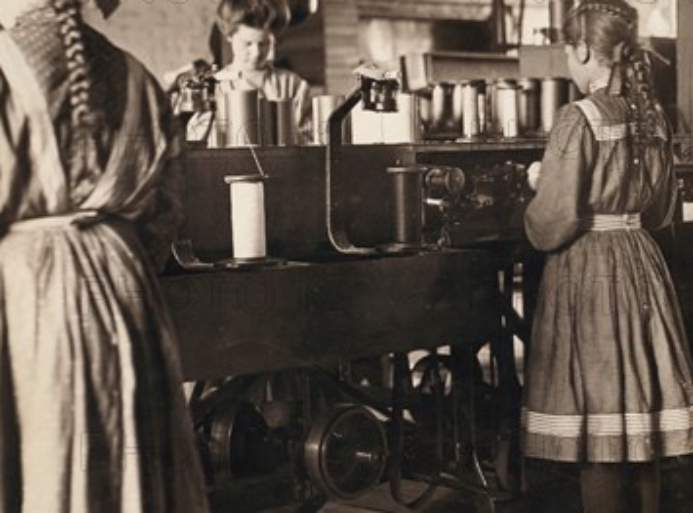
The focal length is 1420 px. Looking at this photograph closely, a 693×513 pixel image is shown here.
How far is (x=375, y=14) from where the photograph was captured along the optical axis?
1156 centimetres

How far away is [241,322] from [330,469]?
2.42 feet

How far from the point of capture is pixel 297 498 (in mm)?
4411

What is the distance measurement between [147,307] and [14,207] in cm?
31

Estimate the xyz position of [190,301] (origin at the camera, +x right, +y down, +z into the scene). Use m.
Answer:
(-0.41, 0.12, 3.66)

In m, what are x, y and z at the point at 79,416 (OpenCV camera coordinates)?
(-0.48, 0.29, 2.54)

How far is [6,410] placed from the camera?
8.36 ft

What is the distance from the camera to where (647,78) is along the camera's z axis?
4103 millimetres

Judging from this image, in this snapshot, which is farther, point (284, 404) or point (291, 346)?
point (284, 404)

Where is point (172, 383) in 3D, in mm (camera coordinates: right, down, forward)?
(-333, 243, 2705)

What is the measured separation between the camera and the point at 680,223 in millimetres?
5231

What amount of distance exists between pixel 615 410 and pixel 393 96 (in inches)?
44.8

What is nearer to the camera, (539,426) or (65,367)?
(65,367)

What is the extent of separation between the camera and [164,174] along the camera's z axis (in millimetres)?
2784

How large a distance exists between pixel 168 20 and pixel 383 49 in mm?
2135

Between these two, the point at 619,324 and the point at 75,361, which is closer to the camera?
the point at 75,361

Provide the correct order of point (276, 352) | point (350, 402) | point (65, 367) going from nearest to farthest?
point (65, 367) → point (276, 352) → point (350, 402)

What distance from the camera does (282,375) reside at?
4.89 metres

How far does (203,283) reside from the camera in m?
3.70

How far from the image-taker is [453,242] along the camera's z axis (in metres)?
4.83

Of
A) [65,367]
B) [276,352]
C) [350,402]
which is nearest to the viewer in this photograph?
[65,367]

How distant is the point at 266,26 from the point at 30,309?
9.18 ft

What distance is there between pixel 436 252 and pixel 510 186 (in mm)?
835
